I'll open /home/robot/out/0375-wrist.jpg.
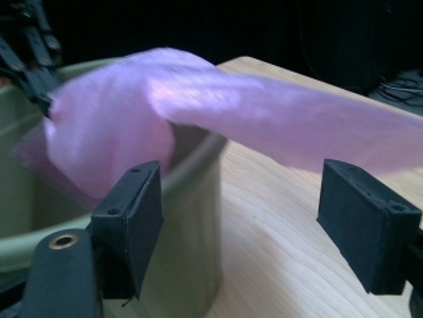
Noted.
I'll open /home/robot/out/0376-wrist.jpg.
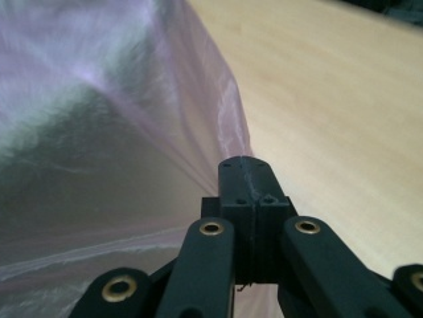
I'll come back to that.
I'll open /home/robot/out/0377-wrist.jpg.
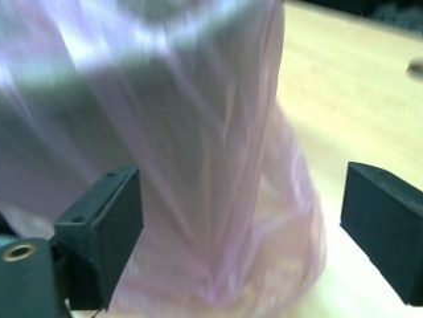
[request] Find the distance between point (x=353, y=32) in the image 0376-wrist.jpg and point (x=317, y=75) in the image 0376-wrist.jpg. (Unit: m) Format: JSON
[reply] {"result_m": 0.131}
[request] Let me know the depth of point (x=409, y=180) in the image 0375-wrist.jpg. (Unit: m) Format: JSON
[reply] {"result_m": 0.374}
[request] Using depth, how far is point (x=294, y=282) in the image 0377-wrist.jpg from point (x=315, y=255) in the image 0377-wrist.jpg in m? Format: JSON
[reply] {"result_m": 0.031}
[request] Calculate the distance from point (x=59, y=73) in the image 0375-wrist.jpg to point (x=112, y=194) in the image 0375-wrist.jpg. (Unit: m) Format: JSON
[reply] {"result_m": 0.239}
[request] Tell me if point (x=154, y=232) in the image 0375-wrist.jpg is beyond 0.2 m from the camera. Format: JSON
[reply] {"result": false}
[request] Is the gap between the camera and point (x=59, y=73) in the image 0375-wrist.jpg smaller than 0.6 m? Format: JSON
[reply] {"result": true}
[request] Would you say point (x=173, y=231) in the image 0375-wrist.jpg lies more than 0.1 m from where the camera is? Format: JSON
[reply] {"result": true}
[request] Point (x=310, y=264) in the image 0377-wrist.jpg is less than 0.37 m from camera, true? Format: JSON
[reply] {"result": true}
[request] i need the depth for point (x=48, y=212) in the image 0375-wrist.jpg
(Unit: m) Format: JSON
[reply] {"result_m": 0.273}
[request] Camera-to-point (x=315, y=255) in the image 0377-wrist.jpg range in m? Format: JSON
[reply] {"result_m": 0.244}
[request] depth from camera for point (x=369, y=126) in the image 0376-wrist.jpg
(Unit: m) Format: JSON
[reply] {"result_m": 0.316}
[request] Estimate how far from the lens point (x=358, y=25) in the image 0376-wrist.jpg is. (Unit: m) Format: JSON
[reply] {"result_m": 0.450}
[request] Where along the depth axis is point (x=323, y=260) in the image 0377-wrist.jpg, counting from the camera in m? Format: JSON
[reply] {"result_m": 0.240}
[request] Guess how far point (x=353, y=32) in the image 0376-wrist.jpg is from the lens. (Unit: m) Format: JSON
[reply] {"result_m": 0.441}
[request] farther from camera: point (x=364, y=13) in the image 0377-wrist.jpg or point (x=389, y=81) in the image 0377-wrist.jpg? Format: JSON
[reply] {"result": "point (x=364, y=13) in the image 0377-wrist.jpg"}
